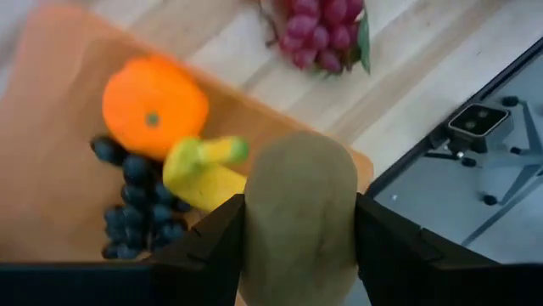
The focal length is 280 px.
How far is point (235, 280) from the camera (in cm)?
8.3
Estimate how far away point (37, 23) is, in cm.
19.2
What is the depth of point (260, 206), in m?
0.091
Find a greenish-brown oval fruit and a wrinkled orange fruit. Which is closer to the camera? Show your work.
Greenish-brown oval fruit: at (299, 272), depth ≈ 8.8 cm
Wrinkled orange fruit: at (155, 105), depth ≈ 18.2 cm
Depths: 8.8 < 18.2
Answer: greenish-brown oval fruit
